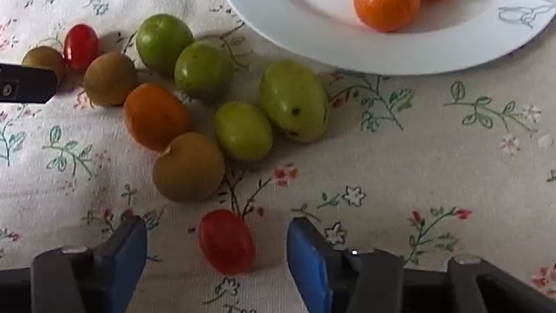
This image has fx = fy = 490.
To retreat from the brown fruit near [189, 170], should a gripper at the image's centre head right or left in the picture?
right
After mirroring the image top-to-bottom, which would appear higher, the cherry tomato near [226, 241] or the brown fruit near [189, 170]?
the cherry tomato
